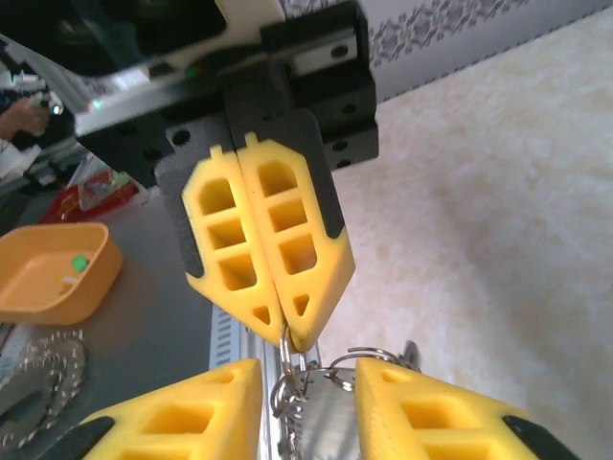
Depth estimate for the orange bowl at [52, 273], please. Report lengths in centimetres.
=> 65.2cm
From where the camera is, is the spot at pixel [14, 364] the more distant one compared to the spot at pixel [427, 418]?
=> yes
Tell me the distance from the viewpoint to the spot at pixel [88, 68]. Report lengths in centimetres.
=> 9.1cm
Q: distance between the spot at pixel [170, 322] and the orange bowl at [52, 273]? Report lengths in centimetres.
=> 31.3cm
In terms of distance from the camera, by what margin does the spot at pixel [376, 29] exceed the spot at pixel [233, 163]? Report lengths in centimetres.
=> 54.3cm
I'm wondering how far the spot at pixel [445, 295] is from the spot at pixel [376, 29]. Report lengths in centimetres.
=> 50.3cm
